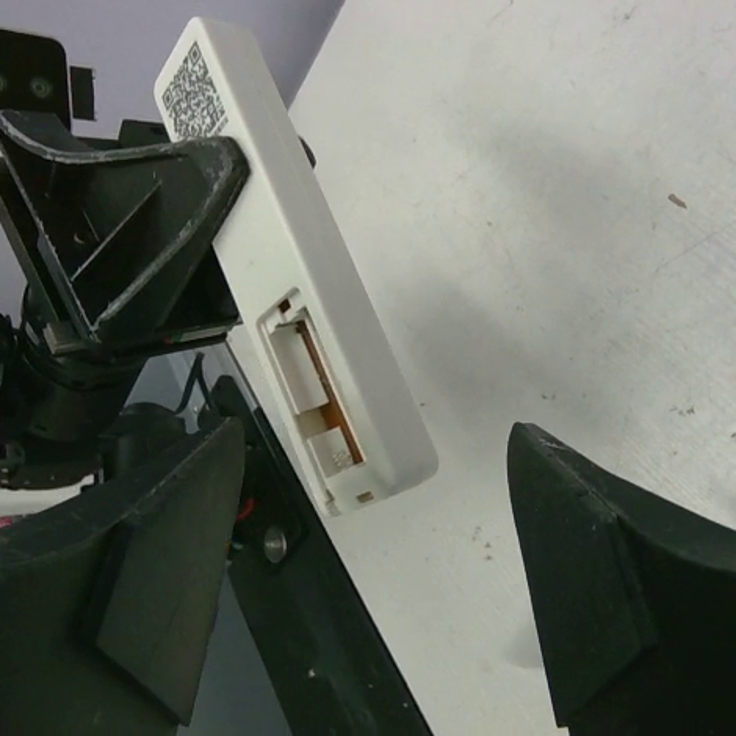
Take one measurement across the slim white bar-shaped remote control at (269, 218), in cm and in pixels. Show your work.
True span: about 14.7 cm
Edges: (189, 22), (383, 497)
Apparent span = sqrt((383 - 189)^2 + (497 - 22)^2) = 513 px
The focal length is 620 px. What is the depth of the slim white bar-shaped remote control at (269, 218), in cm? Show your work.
Distance from the camera = focal length * true span / apparent span = 620 * 14.7 / 513 = 17.8 cm
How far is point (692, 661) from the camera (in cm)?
6.3
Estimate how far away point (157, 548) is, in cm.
9.5
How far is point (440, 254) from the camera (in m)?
0.448
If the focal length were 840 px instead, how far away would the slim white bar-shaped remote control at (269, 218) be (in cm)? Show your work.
Distance from the camera = focal length * true span / apparent span = 840 * 14.7 / 513 = 24.1 cm
